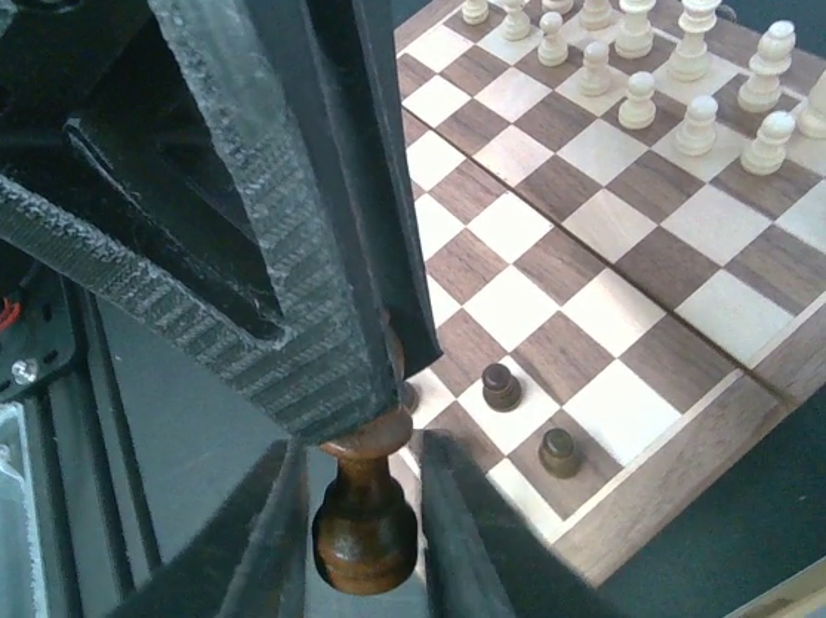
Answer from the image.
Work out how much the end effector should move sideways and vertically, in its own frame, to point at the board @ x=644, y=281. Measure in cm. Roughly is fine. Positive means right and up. [12, -4]
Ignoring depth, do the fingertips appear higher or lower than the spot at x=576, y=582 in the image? higher
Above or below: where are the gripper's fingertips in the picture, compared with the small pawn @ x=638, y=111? below
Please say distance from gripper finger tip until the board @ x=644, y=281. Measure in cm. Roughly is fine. 19
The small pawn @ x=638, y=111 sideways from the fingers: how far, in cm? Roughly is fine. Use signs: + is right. 13
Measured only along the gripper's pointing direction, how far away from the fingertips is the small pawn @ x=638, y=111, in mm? 207
